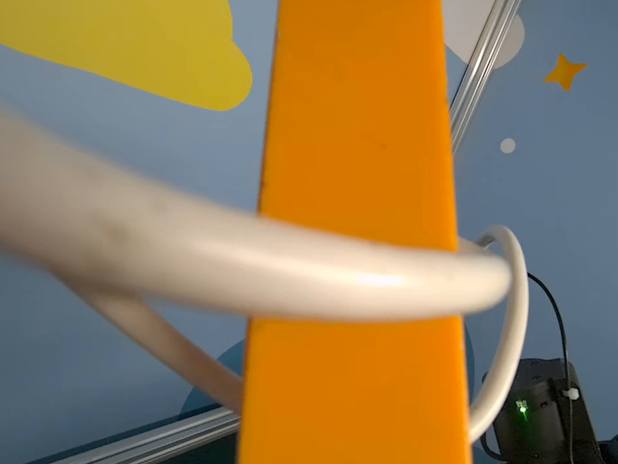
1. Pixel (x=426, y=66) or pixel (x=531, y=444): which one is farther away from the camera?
pixel (x=531, y=444)
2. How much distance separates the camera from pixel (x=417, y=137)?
0.067m
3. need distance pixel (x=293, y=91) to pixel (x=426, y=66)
0.022m
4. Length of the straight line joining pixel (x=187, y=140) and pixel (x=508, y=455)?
0.401m
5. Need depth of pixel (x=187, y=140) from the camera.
0.476m
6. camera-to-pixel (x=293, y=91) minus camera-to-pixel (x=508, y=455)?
-0.243m
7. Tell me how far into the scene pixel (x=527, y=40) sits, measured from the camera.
0.724m
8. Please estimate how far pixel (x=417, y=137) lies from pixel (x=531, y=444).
0.316m
